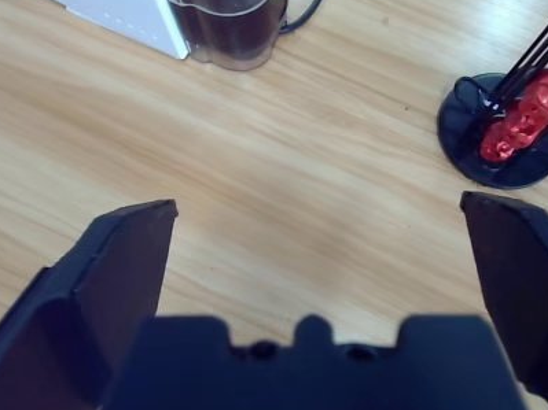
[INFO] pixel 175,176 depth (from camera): 0.353 m.
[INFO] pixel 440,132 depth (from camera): 0.351 m.
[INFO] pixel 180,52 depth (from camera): 0.372 m.
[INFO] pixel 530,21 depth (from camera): 0.385 m.
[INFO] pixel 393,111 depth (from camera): 0.363 m.
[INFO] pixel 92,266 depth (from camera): 0.082 m.
